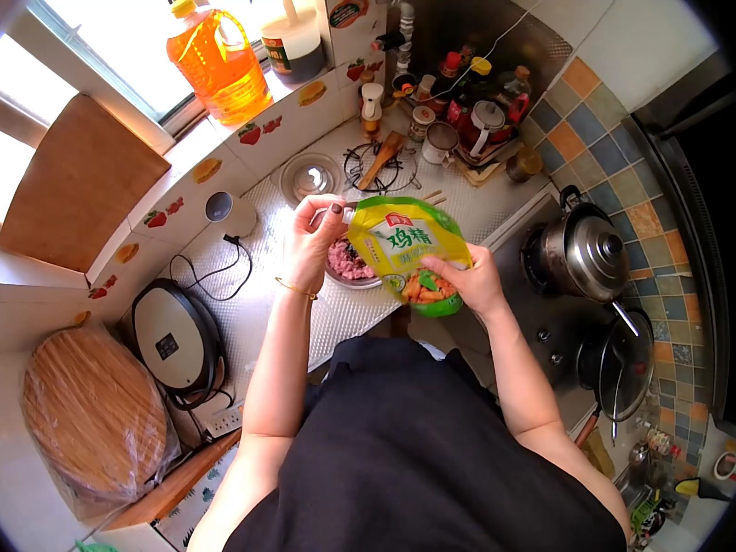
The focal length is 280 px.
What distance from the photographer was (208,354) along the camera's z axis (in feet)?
1.967

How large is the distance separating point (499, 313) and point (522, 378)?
0.096m

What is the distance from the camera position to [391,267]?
15.26 inches

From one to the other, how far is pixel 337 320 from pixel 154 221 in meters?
0.520

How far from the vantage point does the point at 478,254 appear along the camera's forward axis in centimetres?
34.4

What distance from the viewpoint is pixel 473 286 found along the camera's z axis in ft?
1.129

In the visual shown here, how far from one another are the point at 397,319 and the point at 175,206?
1.130 metres

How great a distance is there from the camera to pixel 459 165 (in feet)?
2.409

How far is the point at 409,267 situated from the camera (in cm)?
38.7

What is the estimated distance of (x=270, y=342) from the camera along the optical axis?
13.11 inches

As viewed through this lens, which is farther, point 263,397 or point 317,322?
point 317,322

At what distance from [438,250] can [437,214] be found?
7.6 centimetres

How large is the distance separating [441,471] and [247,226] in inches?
27.11

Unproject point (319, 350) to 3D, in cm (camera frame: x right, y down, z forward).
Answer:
(-12.2, 18.9, 69.4)

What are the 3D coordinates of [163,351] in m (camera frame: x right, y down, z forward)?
(-0.529, 0.194, 0.577)

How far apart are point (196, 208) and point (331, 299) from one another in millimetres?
423

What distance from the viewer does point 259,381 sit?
0.332m

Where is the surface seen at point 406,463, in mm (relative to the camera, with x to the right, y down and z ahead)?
(34, 155, 196)

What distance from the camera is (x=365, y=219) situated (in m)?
0.340
